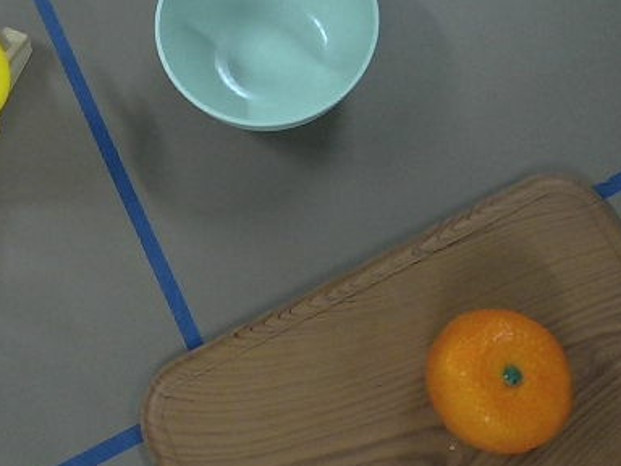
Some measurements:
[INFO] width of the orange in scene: 7 cm
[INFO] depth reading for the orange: 37 cm
